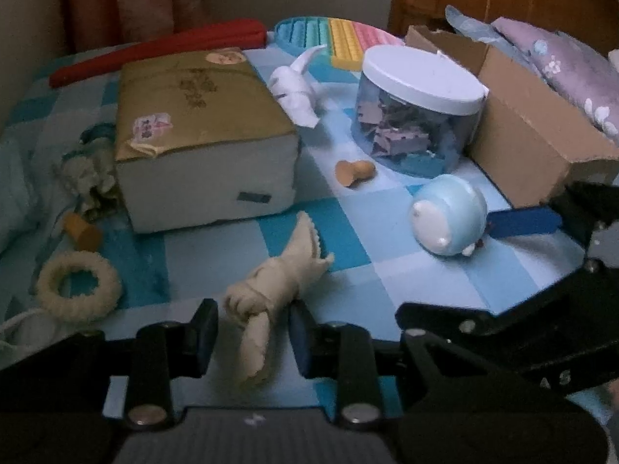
Which way, right or left, should the toy be pushed, as seen from the camera, to bring it to the middle of the picture?
Left.

In a mirror-image copy of this photo, is the toy to the right or left of the gold tissue pack?
Left.

If a gradient fades the image to black at its bottom edge, which of the toy or the gold tissue pack would be dimmed more?
The toy.

If this photo were flipped left to right, which half would the gold tissue pack appear in, right or left?
Right.

Calling sorted(objects, key=lambda o: o.y) on pixel coordinates with y pointing down, which is first, the gold tissue pack or the toy?
The gold tissue pack.

If a lid made to fit the gold tissue pack were put over the toy, would it be too small?
No.

